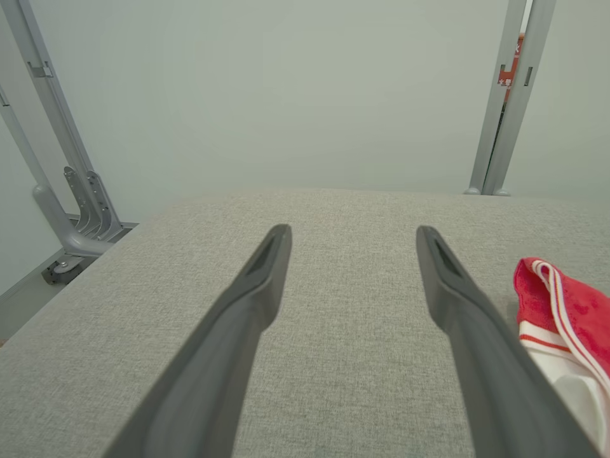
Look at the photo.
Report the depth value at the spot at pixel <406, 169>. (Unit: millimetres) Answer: Its depth is about 686 mm.
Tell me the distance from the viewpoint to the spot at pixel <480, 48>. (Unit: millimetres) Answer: Estimated at 524 mm.
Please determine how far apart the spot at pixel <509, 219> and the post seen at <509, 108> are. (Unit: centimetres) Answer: Roughly 37.7 cm in a straight line.
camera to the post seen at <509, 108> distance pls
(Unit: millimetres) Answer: Estimated at 566 mm.
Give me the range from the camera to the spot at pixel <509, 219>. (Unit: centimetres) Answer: I'd estimate 32.8 cm.
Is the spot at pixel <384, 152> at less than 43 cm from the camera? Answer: No
